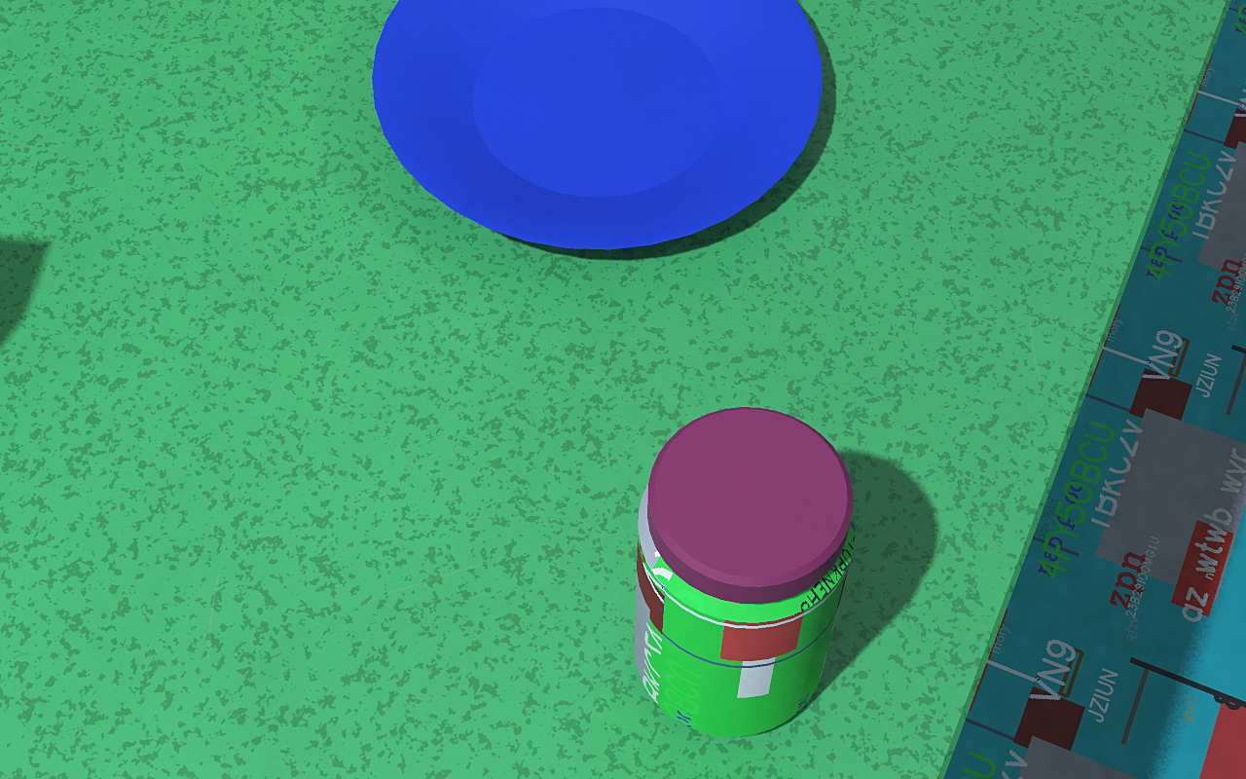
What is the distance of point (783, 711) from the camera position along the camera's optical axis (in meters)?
0.60

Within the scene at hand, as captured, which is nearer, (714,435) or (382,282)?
(714,435)

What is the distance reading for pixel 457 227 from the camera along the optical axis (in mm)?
722

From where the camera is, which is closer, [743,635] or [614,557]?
[743,635]

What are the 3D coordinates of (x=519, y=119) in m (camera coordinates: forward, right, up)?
(0.747, -0.042, 0.110)

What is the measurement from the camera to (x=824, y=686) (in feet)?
2.03

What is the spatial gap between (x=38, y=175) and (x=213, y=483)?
0.544 ft

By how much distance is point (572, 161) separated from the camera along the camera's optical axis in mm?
735

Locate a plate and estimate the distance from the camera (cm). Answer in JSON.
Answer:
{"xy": [597, 111], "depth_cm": 75.0}

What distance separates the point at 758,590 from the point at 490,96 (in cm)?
31.0

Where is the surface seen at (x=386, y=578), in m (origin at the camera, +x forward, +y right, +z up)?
(0.639, -0.083, -0.066)

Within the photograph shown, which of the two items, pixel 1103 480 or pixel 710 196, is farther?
pixel 1103 480

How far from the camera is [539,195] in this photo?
72.3 cm

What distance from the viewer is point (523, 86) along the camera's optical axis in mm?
757

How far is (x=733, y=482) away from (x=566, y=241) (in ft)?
0.62

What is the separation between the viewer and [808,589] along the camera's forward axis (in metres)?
0.53

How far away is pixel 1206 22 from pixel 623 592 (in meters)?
0.37

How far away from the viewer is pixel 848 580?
2.102 ft
